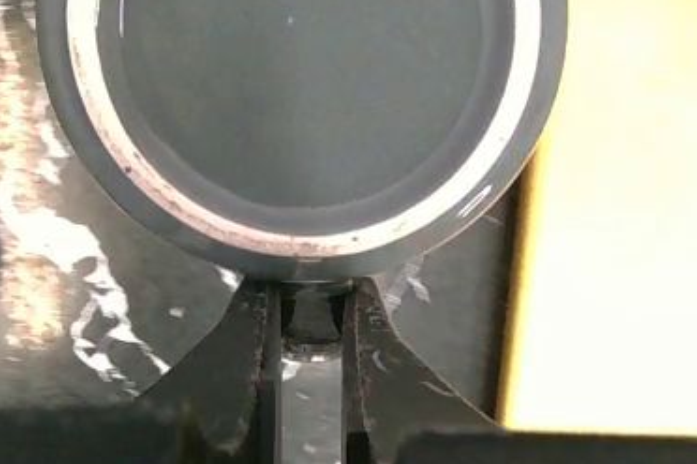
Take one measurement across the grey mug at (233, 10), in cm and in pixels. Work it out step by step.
Physical span ≈ 7.8 cm
Opposite edges: (36, 10), (566, 10)
Apparent span = 566 - 36 = 530 px
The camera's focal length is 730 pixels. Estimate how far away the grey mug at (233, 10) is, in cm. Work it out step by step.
Distance = focal length × physical span / apparent span = 730 × 7.8 / 530 = 10.7 cm
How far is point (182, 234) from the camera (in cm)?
11.5
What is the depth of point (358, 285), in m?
0.128
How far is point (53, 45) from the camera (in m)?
0.108
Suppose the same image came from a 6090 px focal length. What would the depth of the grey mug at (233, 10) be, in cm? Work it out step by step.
Distance = focal length × physical span / apparent span = 6090 × 7.8 / 530 = 89.6 cm
